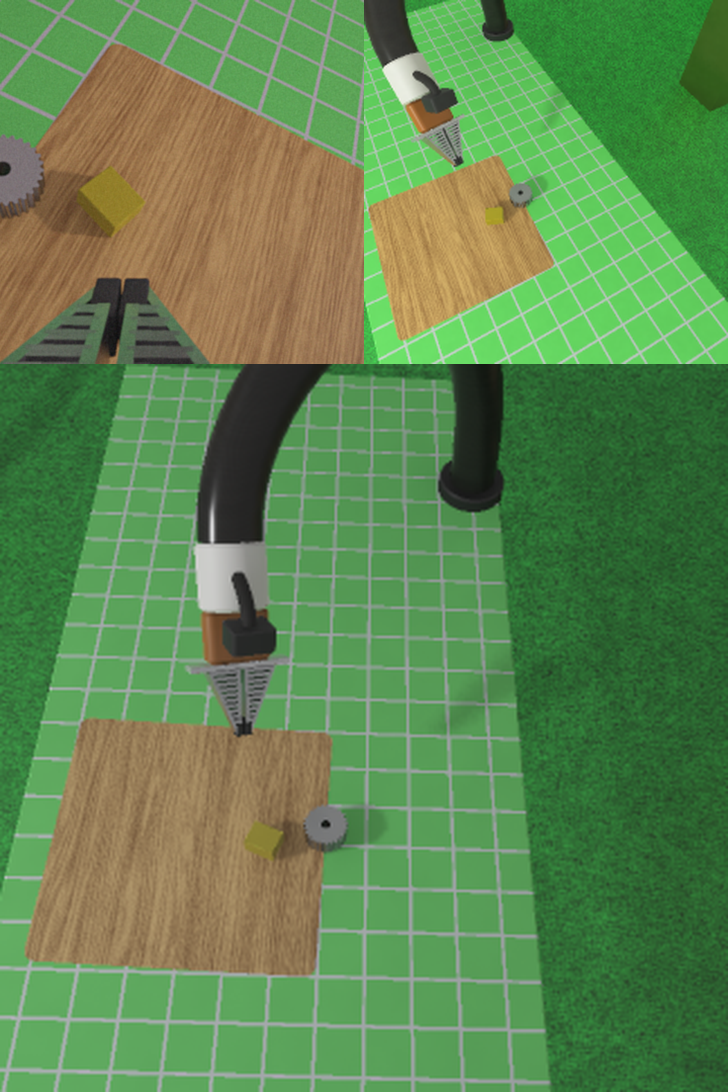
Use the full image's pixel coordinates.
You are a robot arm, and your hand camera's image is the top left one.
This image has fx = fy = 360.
> Compute the distance along the gripper's forward axis from the finger tips to the gear. [meters]
0.100
> What is the remaining forward travel for the fingers to reach the block? [meters]
0.113
> From the wrist camera, does the gear show up left or right of the gripper?
left
> For alignment with the block, would you move the gripper left or right?
left
